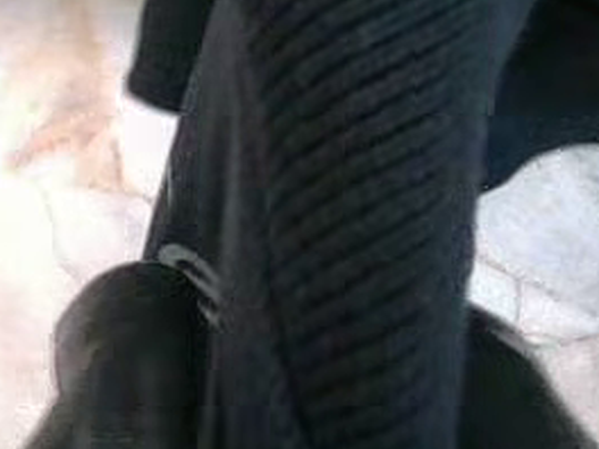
the dark ribbed knit garment @ [382, 132] observed depth ... 6cm
lens-to-spot at [334, 375] distance ... 6cm
the spot at [593, 359] camera depth ... 86cm
camera-to-spot at [366, 35] distance ... 6cm
the spot at [73, 85] depth estimate ... 96cm
depth offset the spot at [35, 134] relative to the spot at [305, 246] ... 86cm
the spot at [166, 416] camera distance ... 6cm
measured distance the spot at [73, 85] to the dark ribbed knit garment @ [382, 132] ... 95cm
